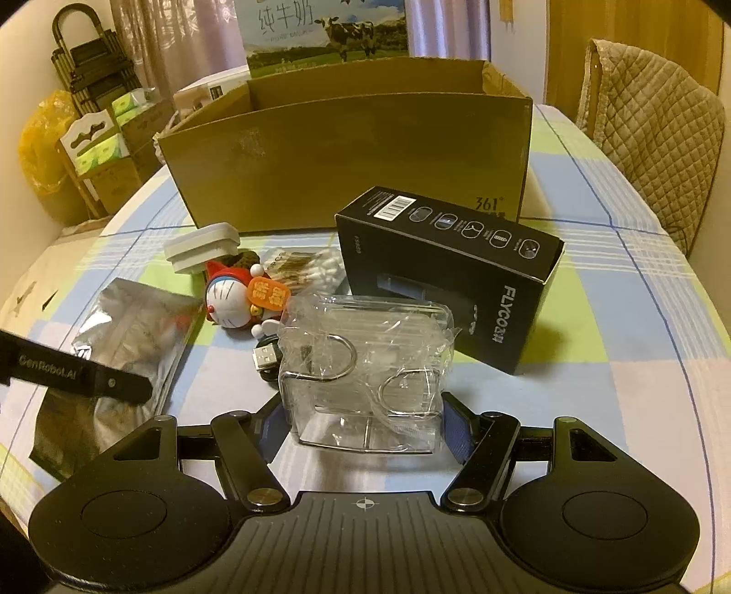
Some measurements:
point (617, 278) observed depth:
24.1 cm.
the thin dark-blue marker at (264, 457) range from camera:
No thin dark-blue marker in this image.
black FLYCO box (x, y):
(457, 270)
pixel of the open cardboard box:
(346, 155)
